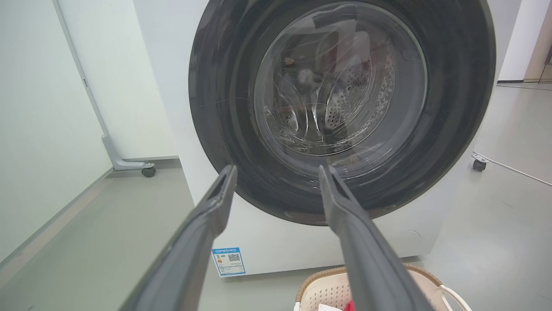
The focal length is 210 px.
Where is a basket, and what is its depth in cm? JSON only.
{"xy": [324, 290], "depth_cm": 48.7}
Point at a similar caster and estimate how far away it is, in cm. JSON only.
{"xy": [148, 172], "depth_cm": 112.9}
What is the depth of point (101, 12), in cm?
79.1
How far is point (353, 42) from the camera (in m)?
0.336
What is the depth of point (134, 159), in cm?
115.0
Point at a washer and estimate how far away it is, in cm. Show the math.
Position in the image: (307, 83)
Edges: (174, 138), (474, 138)
Size in the image = 474 - 174 = 300 px
Real size ≈ 55.7 cm
Distance = focal length · real size / size in the image = 210 · 55.7 / 300 = 39.0 cm
